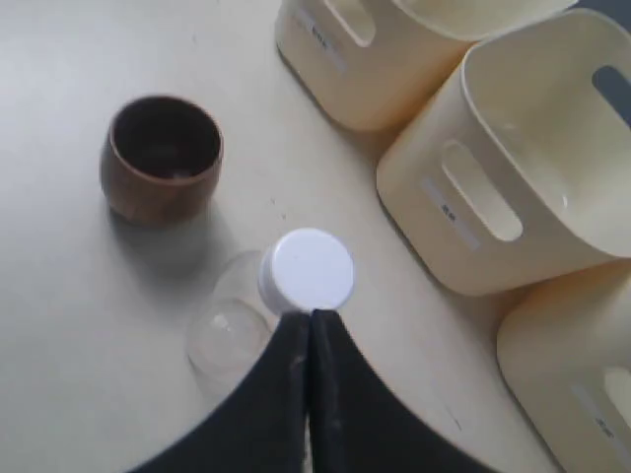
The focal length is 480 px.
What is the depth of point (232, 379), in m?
0.322
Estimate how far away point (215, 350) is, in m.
0.326
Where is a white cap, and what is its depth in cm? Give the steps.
Location: (308, 270)
Edges: (259, 274), (353, 265)
Size in pixels = sqrt((353 - 259)**2 + (274 - 265)**2) = 94 px
Real size ~ 4.1 cm
Distance from the camera = focal length * real size / size in pixels = 480 * 4.1 / 94 = 20.9 cm
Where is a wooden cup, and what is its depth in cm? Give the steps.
Location: (163, 150)
Edges: (148, 224), (173, 98)
Size in pixels = sqrt((173 - 148)**2 + (224 - 98)**2) = 128 px
Real size ~ 8.2 cm
Distance from the camera = focal length * real size / size in pixels = 480 * 8.2 / 128 = 30.7 cm
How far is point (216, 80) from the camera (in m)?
0.428
